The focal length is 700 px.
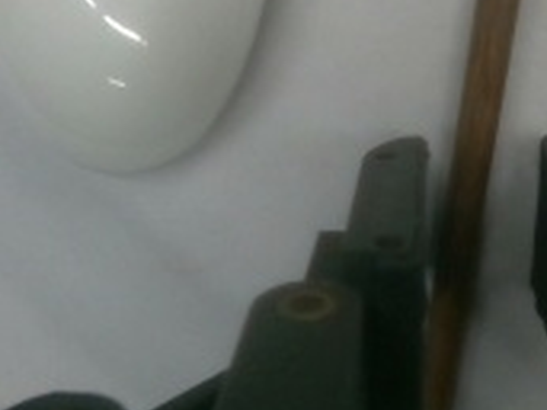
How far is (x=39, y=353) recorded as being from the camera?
0.443ft

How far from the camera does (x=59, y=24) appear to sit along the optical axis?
0.121 meters

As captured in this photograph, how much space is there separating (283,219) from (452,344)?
0.035 metres

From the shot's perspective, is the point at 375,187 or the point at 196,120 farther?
the point at 196,120

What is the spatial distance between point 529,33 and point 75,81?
7.5 centimetres

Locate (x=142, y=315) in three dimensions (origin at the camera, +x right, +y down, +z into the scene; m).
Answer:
(-0.022, 0.019, 0.128)

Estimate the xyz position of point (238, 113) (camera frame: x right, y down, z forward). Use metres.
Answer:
(-0.005, -0.015, 0.116)

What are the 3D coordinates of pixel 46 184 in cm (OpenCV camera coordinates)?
(-3.7, -0.4, 12.8)

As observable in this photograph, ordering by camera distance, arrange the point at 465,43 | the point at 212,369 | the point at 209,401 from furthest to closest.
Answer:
the point at 212,369 > the point at 465,43 > the point at 209,401

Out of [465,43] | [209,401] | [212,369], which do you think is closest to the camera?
[209,401]

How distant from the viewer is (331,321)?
0.225ft

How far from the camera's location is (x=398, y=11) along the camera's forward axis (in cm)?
10.5

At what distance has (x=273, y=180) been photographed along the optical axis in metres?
0.117

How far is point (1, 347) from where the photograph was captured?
0.448ft

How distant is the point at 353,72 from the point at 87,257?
56 millimetres

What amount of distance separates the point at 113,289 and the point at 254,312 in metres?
0.062

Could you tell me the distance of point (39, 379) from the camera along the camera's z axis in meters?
0.136

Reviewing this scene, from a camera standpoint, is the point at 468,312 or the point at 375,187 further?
the point at 468,312

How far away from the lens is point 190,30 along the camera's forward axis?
115 mm

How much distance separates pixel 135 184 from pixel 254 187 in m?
0.020

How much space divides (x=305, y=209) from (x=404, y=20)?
3.5cm

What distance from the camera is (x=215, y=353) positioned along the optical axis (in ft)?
0.415

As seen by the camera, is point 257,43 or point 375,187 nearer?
point 375,187
